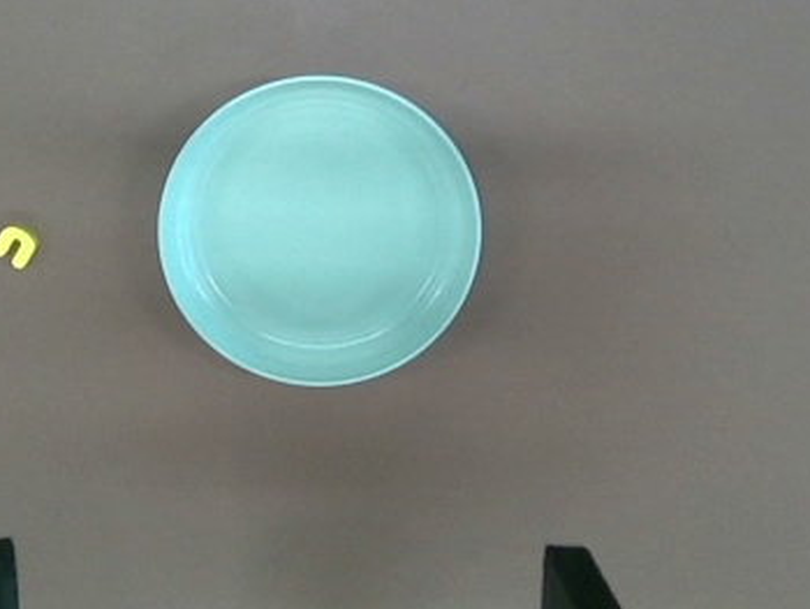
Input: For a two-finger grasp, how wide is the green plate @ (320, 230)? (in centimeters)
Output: Approx. 19.9 cm
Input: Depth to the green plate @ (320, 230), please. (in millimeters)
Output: Approx. 572 mm
